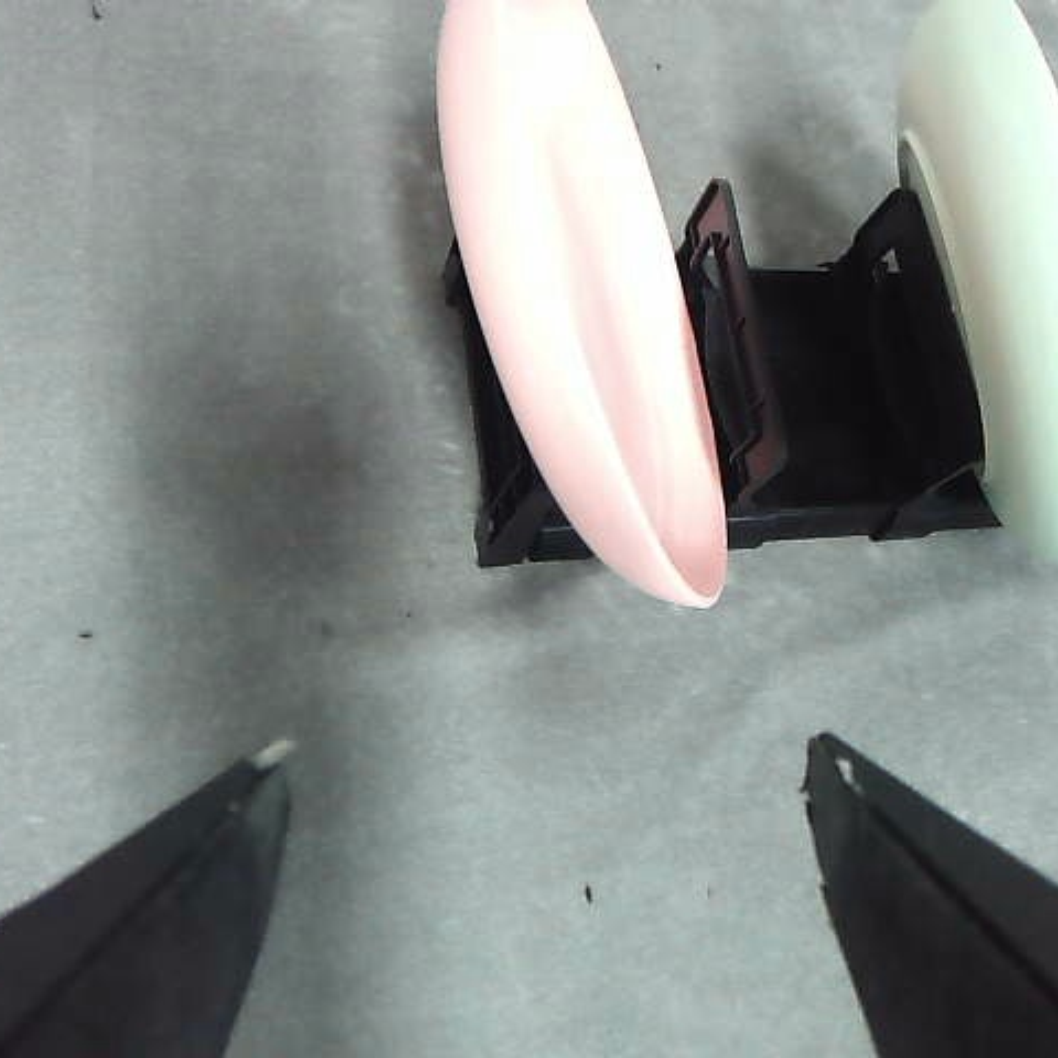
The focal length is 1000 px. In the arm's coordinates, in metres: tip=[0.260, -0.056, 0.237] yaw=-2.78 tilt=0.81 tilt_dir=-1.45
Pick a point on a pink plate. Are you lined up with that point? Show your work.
Pink plate: at (589, 406)
Spot straight below the gripper: (394, 900)
Offset right in the image ≈ 0.025 m
Offset up in the image ≈ 0.094 m
Image right, in the arm's axes = (cos(yaw), sin(yaw)) = (cos(-2.78), sin(-2.78)) = (-0.935, -0.354)
Image up, in the arm's axes = (-sin(yaw), cos(yaw)) = (0.354, -0.935)
Move = offset right * image right + offset up * image up = 0.025 * (-0.935, -0.354) + 0.094 * (0.354, -0.935) = (0.010, -0.097) m
New position = tip + move = (0.260, -0.056) + (0.010, -0.097) = (0.270, -0.153) m
Length of the move = sqrt(0.010^2 + (-0.097)^2) = 0.098 m
Lined up (within 0.02 m)? 0.098 >= 0.02, so no
